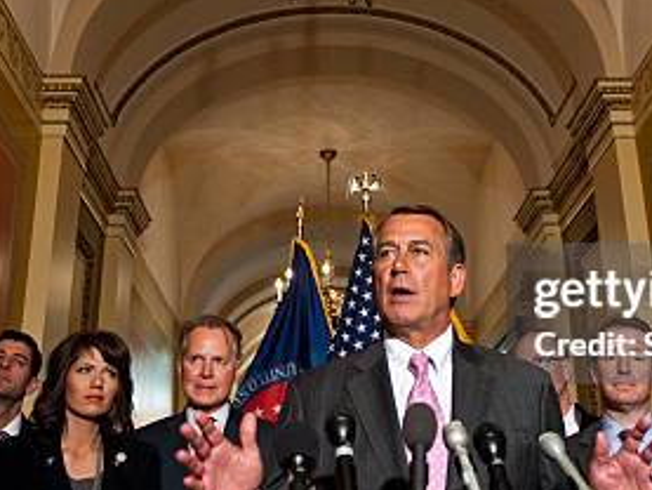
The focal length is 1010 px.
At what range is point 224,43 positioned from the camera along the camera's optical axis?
9498mm

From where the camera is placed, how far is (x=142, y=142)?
984 cm

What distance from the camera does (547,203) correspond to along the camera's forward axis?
9226 mm

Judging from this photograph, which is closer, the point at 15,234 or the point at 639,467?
the point at 639,467

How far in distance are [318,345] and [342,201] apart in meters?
8.59

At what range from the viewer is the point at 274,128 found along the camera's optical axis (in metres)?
12.1

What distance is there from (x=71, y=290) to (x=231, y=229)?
24.0ft

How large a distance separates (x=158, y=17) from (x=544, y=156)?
374 cm

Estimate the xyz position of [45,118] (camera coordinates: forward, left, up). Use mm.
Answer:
(6945, 1900, 861)

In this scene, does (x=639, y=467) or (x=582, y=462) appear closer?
(x=639, y=467)

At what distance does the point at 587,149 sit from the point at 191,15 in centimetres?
357

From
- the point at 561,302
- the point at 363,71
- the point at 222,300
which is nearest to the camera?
the point at 561,302

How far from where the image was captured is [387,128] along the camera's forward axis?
1215cm

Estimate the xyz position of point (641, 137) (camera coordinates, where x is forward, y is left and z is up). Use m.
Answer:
(6.80, -2.16, 0.73)

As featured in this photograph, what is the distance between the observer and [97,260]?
903 cm

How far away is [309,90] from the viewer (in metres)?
11.3

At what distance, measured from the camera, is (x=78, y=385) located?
2.99 meters

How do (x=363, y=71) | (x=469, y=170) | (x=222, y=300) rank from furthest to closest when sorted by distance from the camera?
1. (x=222, y=300)
2. (x=469, y=170)
3. (x=363, y=71)

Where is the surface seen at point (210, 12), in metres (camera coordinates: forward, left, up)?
(8.84, 1.01, 2.04)

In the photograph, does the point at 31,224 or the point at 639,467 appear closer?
the point at 639,467

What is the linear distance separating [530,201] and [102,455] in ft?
23.1

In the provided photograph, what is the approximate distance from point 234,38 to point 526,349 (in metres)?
6.00

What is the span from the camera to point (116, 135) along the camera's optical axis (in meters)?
9.15
